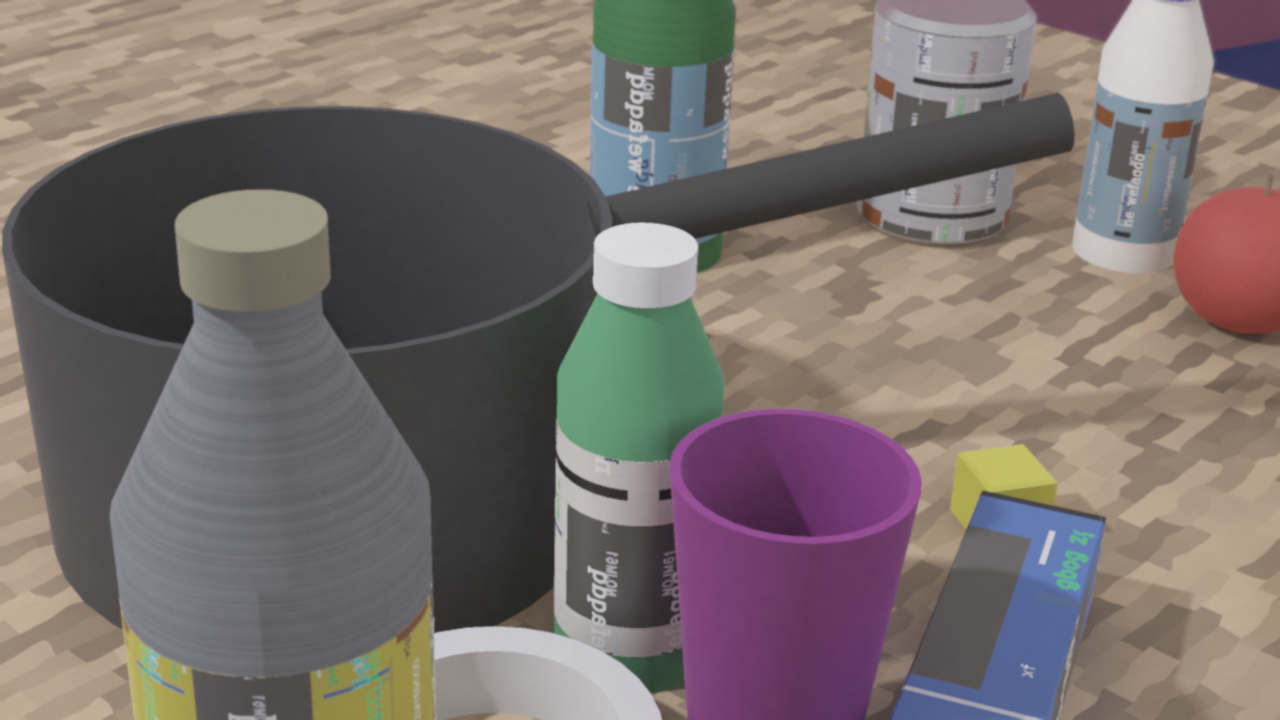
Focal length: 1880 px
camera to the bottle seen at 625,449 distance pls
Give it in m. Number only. 0.551
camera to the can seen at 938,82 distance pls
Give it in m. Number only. 0.852
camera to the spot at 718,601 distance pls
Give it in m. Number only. 0.509
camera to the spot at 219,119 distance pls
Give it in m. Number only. 0.703
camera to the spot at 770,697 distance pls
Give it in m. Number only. 0.519
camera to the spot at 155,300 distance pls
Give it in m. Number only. 0.714
